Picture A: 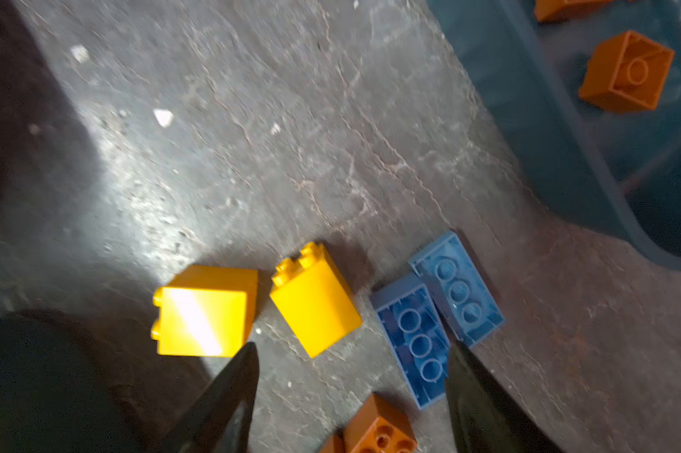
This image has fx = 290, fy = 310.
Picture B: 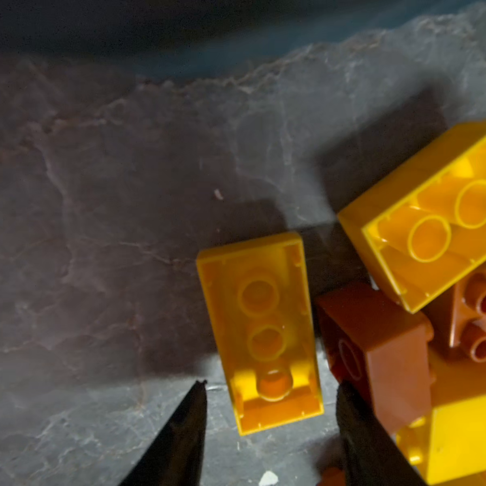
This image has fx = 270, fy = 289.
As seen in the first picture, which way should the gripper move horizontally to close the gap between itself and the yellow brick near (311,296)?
Left.
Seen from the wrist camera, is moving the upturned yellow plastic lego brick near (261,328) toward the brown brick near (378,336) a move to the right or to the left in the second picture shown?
Right.
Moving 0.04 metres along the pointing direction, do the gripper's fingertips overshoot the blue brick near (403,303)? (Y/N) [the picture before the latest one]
N.
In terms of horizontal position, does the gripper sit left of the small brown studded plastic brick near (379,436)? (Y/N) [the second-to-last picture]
Y.
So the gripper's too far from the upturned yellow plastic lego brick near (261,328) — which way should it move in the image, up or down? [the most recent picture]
Up.
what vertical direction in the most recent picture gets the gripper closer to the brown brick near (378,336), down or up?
Up.
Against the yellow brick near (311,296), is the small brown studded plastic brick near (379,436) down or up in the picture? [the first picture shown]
Down.
